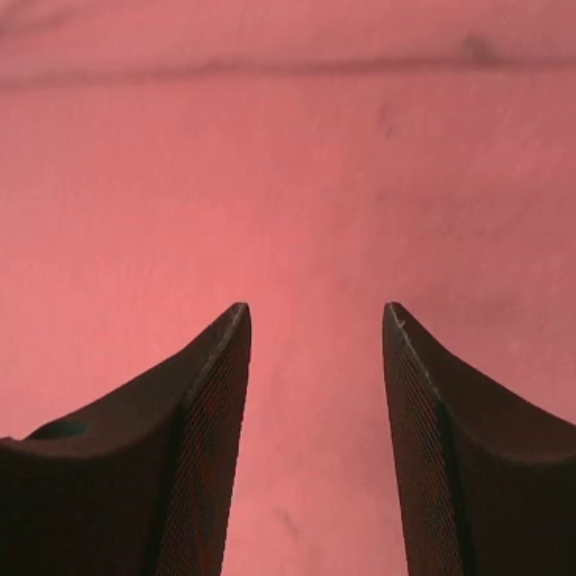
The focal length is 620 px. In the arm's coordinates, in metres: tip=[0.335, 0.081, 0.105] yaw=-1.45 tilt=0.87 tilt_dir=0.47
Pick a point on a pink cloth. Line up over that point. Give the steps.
Pink cloth: pixel (314, 89)
Spot straight below the gripper: (408, 273)
Offset right in the picture ≈ -0.039 m
Offset up in the picture ≈ 0.071 m
Picture right, in the arm's axes = (cos(yaw), sin(yaw)) = (cos(-1.45), sin(-1.45)) = (0.121, -0.993)
Picture up, in the arm's axes = (-sin(yaw), cos(yaw)) = (0.993, 0.121)
Move = offset right × picture right + offset up × picture up = -0.039 × (0.121, -0.993) + 0.071 × (0.993, 0.121) = (0.066, 0.047) m
New position = tip + move = (0.335, 0.081) + (0.066, 0.047) = (0.401, 0.128) m
Distance to move = √(0.066² + 0.047²) = 0.081 m
Lined up before the move (within 0.02 m)? 0.081 ≥ 0.02, so no
